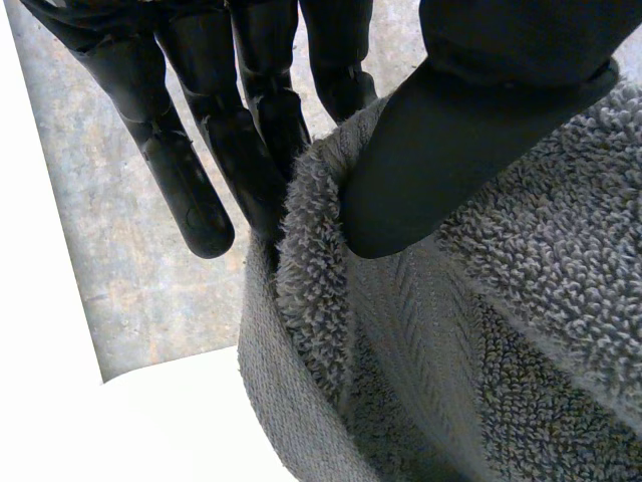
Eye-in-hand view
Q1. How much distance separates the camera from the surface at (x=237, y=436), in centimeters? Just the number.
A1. 47.8

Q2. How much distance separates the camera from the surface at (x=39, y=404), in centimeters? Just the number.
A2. 50.5

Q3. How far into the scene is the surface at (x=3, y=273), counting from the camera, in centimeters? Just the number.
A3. 51.1

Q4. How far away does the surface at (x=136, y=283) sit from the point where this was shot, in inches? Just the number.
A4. 26.4

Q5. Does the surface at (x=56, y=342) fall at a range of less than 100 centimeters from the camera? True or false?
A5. True

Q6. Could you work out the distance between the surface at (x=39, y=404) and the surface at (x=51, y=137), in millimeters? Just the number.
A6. 409

